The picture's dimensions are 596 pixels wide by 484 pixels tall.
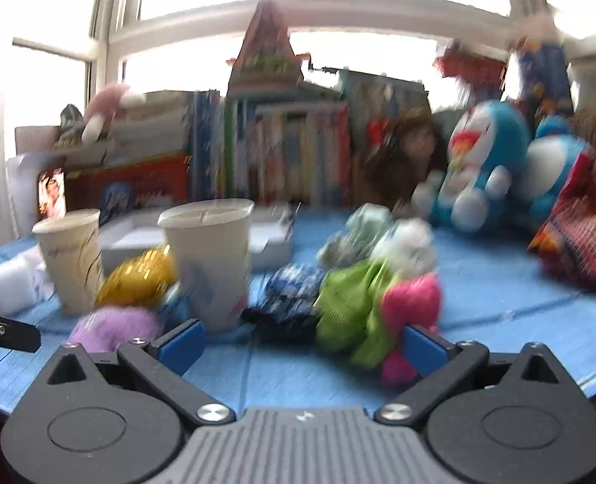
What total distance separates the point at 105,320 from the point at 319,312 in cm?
14.6

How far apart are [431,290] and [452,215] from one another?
314mm

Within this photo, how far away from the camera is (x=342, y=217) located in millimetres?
602

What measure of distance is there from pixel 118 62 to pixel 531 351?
3.786 ft

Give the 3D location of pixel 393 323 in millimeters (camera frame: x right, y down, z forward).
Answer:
(50, 43, 155)

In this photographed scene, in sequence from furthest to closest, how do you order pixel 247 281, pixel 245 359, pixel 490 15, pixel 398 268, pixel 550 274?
pixel 490 15, pixel 550 274, pixel 247 281, pixel 398 268, pixel 245 359

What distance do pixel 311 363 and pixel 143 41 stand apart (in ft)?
3.431

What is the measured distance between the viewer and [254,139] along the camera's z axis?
0.679 metres

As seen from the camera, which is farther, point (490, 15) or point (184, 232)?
point (490, 15)

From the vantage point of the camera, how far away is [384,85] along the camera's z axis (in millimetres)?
677

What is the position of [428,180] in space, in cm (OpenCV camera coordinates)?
(25.3, -12.2, 56.8)

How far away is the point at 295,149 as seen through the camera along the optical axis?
0.700 meters

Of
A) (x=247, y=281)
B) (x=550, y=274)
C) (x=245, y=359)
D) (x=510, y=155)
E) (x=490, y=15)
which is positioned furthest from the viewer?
(x=490, y=15)

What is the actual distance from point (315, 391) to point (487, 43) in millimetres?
1069

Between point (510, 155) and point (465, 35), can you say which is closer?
point (510, 155)

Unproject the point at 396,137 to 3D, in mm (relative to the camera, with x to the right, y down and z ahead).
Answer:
(194, -211, 580)

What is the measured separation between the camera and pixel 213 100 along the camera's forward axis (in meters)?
0.626

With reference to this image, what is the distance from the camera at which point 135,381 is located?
71mm

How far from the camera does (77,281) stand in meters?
0.241

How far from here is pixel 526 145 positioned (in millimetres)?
393

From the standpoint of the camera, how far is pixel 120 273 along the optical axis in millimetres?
220

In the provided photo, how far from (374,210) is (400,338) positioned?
0.511ft

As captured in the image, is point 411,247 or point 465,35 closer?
point 411,247
